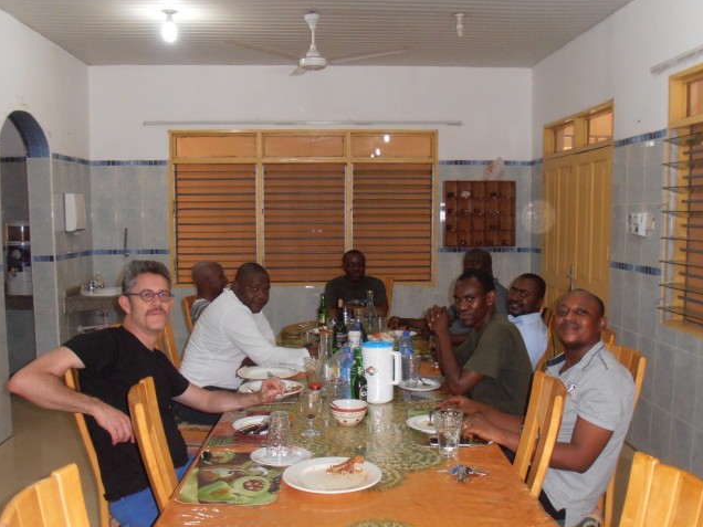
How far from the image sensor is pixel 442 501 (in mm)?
1858

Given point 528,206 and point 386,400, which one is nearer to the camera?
point 386,400

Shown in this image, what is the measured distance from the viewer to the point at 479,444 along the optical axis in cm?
232

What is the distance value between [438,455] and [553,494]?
52cm

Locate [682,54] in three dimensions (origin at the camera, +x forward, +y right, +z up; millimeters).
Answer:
(4253, 1937, 1222)

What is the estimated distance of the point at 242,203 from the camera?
7058 millimetres

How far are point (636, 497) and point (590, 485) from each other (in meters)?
0.91

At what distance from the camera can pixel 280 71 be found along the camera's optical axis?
6928 millimetres

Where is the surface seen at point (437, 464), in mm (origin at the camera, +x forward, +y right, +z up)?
(2137, 254, -595)

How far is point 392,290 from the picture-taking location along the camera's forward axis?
6.94 metres

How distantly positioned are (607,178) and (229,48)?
3304 mm

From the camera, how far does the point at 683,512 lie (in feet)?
4.63

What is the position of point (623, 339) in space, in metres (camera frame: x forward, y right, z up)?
(5.02, 1.89, -0.53)

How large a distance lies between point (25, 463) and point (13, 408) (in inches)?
56.3

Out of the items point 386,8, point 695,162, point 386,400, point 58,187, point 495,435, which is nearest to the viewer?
point 495,435

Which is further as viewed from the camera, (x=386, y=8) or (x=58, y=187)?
(x=58, y=187)

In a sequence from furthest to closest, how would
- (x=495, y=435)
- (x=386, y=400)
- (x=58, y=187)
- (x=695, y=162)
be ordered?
1. (x=58, y=187)
2. (x=695, y=162)
3. (x=386, y=400)
4. (x=495, y=435)

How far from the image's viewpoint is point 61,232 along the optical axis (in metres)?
6.20

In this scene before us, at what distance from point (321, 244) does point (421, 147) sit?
136cm

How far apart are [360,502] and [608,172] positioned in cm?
412

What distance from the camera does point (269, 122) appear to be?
694cm

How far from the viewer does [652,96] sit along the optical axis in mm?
4652
